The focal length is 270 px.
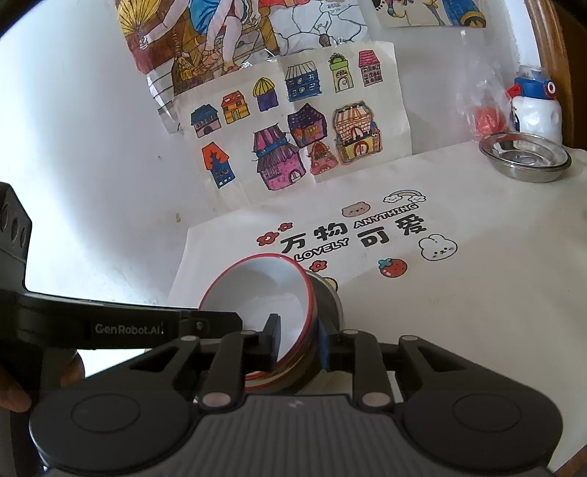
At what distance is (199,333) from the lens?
0.134 m

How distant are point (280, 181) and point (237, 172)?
77mm

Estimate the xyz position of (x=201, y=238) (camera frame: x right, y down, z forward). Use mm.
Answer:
(-160, -28, 443)

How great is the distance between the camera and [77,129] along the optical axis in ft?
1.162

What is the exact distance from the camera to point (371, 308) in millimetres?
228

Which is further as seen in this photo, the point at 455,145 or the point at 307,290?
the point at 455,145

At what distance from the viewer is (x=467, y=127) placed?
15.87 inches

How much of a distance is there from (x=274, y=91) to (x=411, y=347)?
41.9 centimetres

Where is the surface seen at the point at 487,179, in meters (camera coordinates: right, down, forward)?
(0.278, -0.109, 0.313)

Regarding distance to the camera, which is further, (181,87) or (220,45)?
(181,87)

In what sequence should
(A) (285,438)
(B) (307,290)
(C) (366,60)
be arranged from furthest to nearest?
1. (C) (366,60)
2. (B) (307,290)
3. (A) (285,438)

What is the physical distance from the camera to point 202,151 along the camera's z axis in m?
0.423

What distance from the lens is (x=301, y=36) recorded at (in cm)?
32.7

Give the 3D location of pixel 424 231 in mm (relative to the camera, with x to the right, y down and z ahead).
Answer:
(144, -27, 281)

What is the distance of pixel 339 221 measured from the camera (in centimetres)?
35.2

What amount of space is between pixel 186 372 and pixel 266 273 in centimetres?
11.0

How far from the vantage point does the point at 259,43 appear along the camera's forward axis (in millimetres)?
328

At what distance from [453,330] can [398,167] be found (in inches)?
12.73

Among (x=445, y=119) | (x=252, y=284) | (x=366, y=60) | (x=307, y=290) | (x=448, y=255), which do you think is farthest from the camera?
(x=445, y=119)

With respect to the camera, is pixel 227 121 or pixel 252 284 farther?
pixel 227 121

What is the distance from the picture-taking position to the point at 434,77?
36.7 cm

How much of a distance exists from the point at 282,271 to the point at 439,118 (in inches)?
17.82

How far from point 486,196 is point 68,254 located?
851 millimetres
